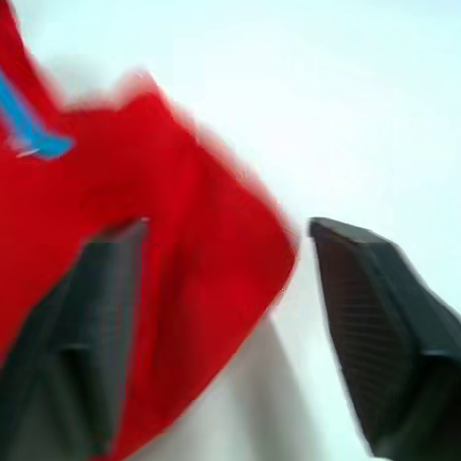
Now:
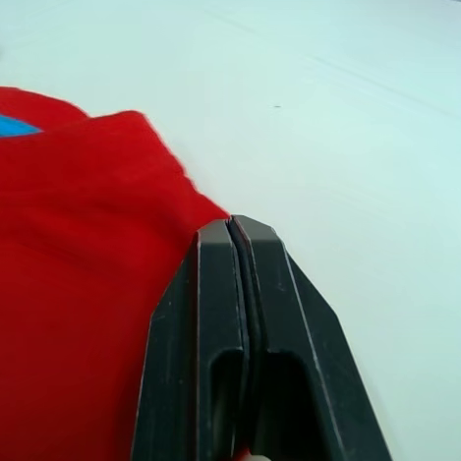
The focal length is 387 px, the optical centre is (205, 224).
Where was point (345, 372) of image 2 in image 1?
on the gripper
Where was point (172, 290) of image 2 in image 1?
on the gripper
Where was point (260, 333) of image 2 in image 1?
on the gripper
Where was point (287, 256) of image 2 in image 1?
on the gripper
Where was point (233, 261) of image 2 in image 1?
on the gripper
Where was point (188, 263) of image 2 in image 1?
on the gripper
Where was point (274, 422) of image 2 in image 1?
on the gripper
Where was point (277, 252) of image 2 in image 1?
on the gripper
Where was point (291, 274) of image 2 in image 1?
on the gripper
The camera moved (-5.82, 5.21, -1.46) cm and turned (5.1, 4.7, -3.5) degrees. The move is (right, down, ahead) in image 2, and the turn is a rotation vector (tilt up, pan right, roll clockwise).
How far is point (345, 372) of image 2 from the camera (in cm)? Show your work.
Same point in image 1: it moves with the camera, so can't triangulate
Depth ≈ 5.5 cm
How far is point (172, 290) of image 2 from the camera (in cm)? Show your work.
Same point in image 1: it moves with the camera, so can't triangulate
Depth ≈ 6.8 cm
